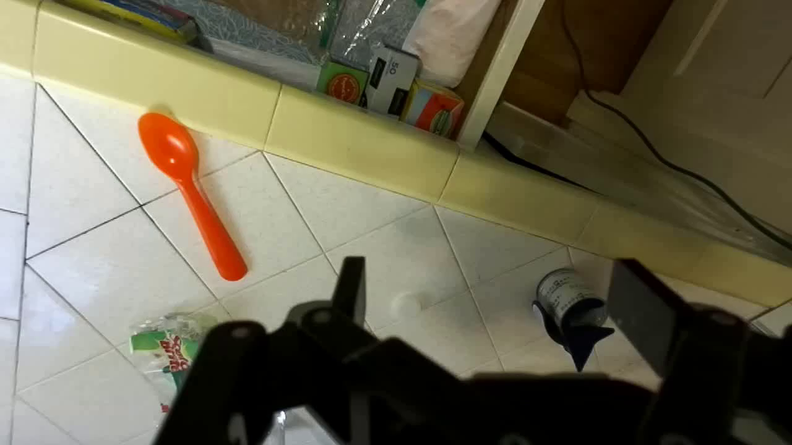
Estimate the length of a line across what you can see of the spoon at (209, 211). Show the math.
Actual size ≈ 15.3 cm
Edge pixels: (149, 113), (246, 272)
Apparent size = sqrt((246 - 149)^2 + (272 - 113)^2) = 186 px
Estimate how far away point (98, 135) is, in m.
0.337
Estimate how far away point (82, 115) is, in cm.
32.8
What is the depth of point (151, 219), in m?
0.375
